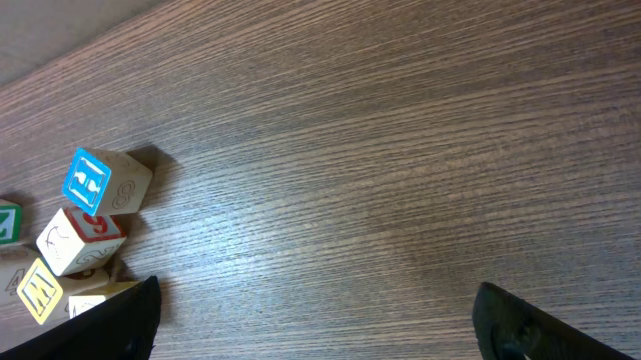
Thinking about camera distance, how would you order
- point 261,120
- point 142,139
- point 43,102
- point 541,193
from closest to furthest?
point 541,193 < point 261,120 < point 142,139 < point 43,102

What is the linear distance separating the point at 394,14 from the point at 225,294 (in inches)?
6.94

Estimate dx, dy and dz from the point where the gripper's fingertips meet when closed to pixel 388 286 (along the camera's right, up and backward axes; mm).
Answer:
(35, -18, -64)

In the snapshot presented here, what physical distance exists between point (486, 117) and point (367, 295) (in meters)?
0.10

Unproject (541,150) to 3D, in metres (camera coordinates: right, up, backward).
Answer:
(0.098, 0.012, -0.141)

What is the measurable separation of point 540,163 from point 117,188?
217 millimetres

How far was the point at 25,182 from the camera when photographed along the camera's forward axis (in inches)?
9.43

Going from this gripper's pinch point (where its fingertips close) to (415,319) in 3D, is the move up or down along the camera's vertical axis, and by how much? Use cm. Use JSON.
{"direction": "down", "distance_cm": 3.3}

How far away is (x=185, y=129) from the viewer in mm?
197

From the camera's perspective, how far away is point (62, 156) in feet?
0.75

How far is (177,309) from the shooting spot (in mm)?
196

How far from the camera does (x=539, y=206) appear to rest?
0.462 ft

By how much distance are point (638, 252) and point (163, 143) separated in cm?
24.2

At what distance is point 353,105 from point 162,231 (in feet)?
0.45

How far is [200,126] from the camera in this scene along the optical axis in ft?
0.64

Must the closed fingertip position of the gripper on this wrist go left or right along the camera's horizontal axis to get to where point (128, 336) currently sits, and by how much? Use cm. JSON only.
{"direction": "left", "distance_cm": 4.7}

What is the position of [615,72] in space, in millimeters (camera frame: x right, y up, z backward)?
(124, 44, -134)

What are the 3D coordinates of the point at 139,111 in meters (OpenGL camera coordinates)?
(-0.115, 0.044, -0.208)

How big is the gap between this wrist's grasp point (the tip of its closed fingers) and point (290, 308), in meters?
0.09

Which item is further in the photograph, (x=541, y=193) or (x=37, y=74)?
(x=37, y=74)

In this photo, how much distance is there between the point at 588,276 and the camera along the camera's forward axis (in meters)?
0.14

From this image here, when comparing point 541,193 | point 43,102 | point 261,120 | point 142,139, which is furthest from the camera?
point 43,102

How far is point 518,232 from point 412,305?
0.06 metres

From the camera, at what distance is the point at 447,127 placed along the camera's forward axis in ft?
0.50

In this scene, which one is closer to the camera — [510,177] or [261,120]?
[510,177]

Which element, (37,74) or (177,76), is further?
(37,74)

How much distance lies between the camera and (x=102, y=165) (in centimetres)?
17.8
